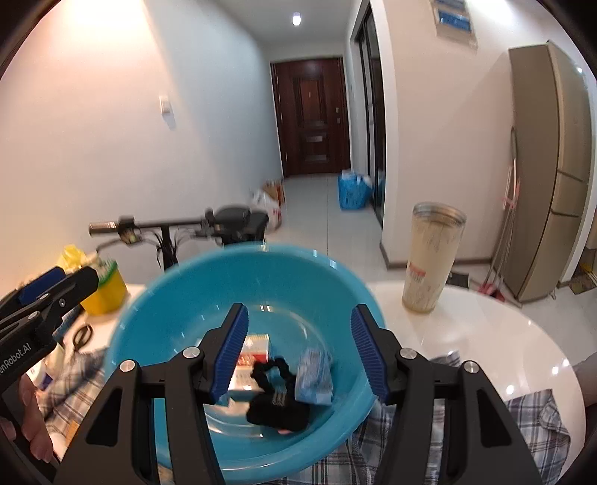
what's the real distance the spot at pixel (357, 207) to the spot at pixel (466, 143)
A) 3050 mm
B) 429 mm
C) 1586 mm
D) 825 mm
C) 1586 mm
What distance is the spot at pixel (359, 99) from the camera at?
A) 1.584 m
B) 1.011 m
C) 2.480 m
C) 2.480 m
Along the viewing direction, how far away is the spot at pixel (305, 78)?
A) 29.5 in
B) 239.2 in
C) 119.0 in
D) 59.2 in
C) 119.0 in
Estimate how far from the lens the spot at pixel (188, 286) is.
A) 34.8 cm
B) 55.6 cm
A) 34.8 cm
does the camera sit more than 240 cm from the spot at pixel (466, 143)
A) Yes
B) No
B) No
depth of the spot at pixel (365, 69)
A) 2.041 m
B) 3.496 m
A) 2.041 m
